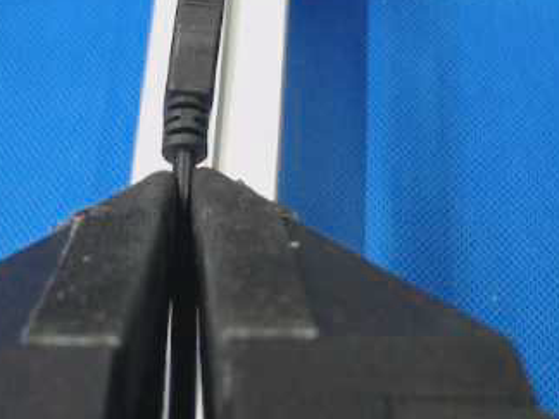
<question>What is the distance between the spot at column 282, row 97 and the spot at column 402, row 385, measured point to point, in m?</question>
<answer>approx. 0.152 m</answer>
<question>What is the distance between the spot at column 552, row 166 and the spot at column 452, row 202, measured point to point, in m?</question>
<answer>approx. 0.024 m</answer>
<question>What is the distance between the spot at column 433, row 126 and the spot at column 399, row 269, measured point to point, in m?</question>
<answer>approx. 0.036 m</answer>
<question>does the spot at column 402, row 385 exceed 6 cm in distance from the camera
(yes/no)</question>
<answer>yes</answer>
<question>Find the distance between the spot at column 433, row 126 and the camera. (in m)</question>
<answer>approx. 0.251 m</answer>
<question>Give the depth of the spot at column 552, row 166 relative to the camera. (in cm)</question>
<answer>approx. 24.9 cm</answer>
